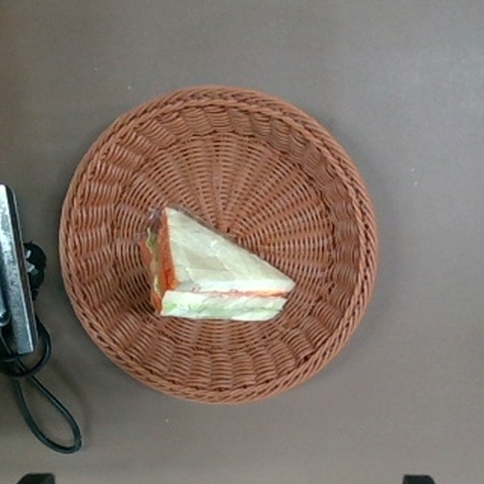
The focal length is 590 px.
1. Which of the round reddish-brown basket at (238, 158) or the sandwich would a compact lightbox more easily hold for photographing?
The sandwich.
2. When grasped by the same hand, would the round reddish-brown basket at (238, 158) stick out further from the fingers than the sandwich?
Yes.
